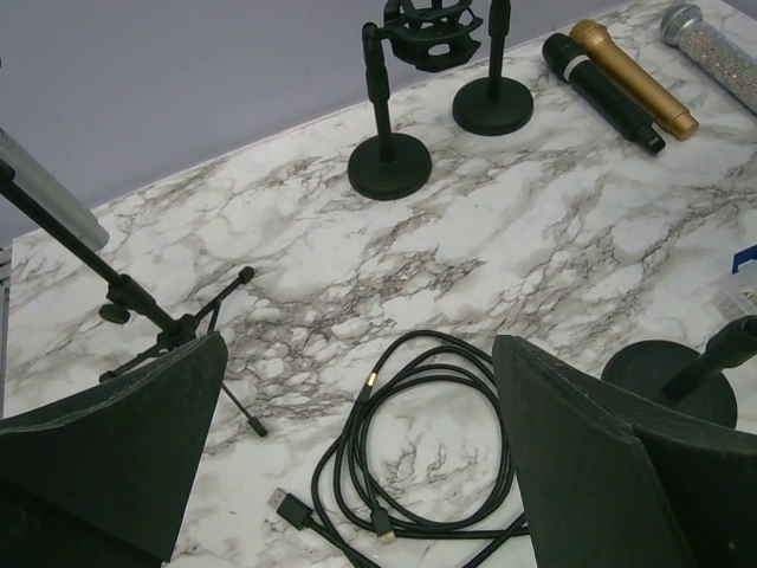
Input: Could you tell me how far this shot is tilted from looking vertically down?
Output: about 33°
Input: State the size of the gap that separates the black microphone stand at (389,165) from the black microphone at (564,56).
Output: about 0.22 metres
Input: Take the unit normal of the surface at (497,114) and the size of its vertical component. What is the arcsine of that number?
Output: about 85°
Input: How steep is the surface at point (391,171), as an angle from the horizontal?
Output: about 5°
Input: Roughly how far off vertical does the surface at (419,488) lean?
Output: about 90°
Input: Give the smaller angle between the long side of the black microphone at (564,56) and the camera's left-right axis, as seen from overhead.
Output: about 69°
